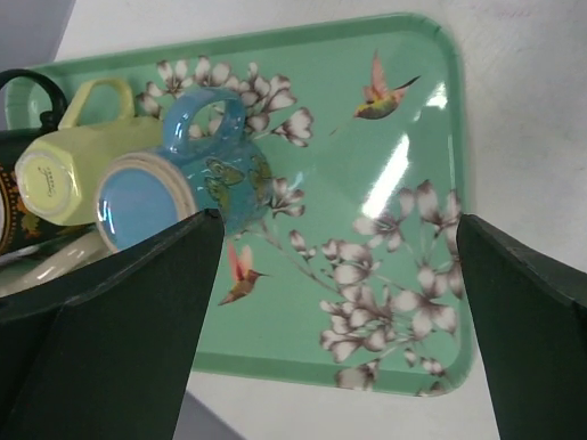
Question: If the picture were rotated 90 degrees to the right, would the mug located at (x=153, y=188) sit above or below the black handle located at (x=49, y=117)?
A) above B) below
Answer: B

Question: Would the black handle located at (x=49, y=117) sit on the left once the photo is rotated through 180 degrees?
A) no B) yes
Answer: A

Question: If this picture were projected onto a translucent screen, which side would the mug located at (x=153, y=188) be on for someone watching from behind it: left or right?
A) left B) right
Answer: B

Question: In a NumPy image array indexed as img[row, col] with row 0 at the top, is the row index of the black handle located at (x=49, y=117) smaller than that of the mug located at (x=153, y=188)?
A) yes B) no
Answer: A

